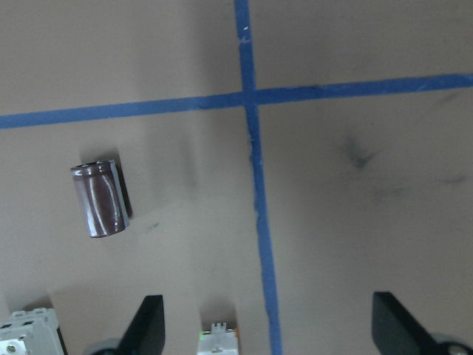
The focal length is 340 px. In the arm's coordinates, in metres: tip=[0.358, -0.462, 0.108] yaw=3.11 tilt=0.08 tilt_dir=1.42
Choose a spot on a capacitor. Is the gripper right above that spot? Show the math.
Capacitor: at (96, 179)
Going straight down, the gripper lands at: (255, 227)
Gap right in the image ≈ -0.110 m
Gap up in the image ≈ 0.043 m
Image right, in the arm's axes = (cos(yaw), sin(yaw)) = (cos(3.11), sin(3.11)) = (-1.000, 0.032)
Image up, in the arm's axes = (-sin(yaw), cos(yaw)) = (-0.032, -1.000)
Move = gap right × image right + gap up × image up = -0.110 × (-1.000, 0.032) + 0.043 × (-0.032, -1.000) = (0.109, -0.047) m
New position = tip + move = (0.358, -0.462) + (0.109, -0.047) = (0.467, -0.509) m
Length of the move = √(0.109² + (-0.047)²) = 0.119 m
Lined up (within 0.02 m)? 0.119 ≥ 0.02, so no
